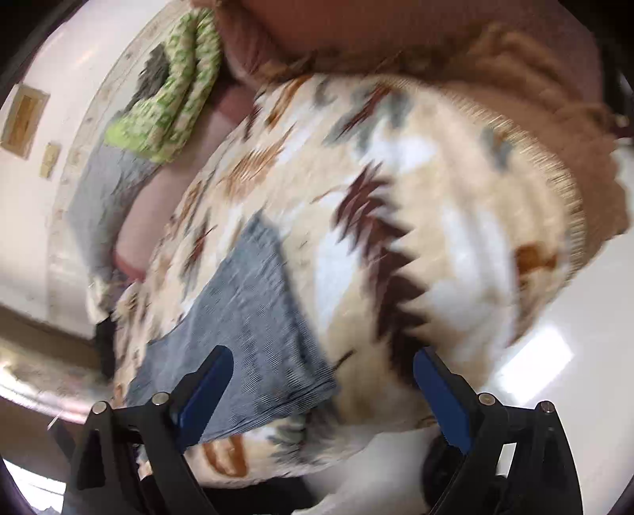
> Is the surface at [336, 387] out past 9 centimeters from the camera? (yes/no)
yes
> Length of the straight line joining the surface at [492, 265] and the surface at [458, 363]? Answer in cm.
Around 6.4 centimeters, point to point.
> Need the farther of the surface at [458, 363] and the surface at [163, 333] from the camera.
the surface at [163, 333]
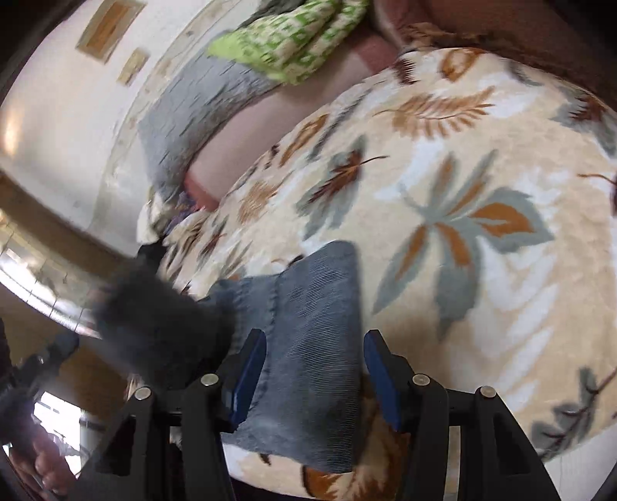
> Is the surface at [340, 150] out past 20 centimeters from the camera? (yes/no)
yes
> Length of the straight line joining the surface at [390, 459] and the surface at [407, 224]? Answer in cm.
Around 18.9 centimeters, point to point.
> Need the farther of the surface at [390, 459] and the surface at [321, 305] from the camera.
the surface at [321, 305]
